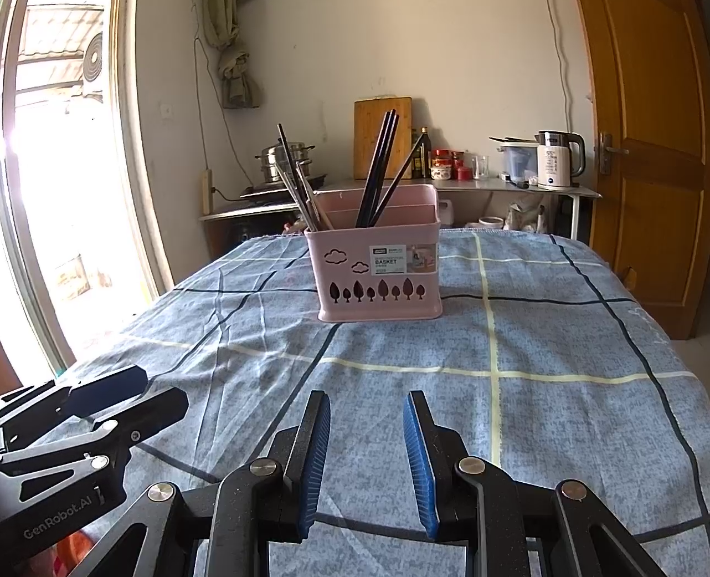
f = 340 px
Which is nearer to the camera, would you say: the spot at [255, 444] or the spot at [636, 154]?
the spot at [255, 444]
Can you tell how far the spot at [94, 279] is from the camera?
3.106 meters
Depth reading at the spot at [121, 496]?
0.088 meters
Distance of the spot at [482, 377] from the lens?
0.271 meters
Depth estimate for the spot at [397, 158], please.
1.638 meters
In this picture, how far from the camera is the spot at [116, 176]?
1.282 meters
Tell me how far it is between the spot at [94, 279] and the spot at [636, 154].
4.713 meters
